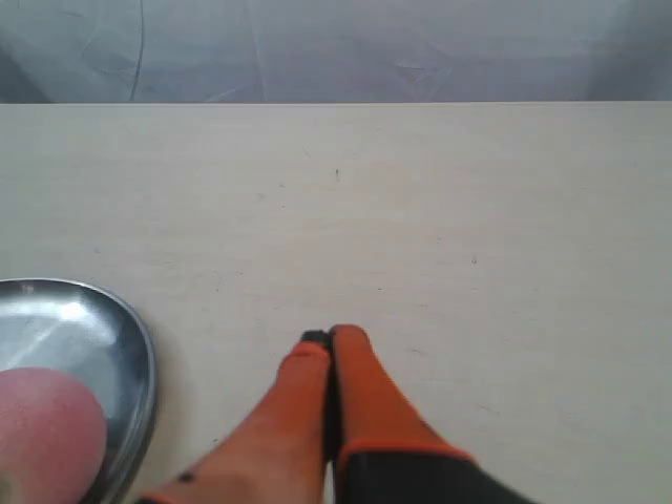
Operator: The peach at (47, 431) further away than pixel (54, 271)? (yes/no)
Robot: no
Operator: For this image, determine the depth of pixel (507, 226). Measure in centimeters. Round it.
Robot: 44 cm
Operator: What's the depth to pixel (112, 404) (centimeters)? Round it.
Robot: 32 cm
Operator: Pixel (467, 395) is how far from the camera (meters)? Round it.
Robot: 0.31 m
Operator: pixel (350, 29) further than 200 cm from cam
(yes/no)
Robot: no
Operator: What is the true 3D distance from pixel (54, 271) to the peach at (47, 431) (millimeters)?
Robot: 207 mm
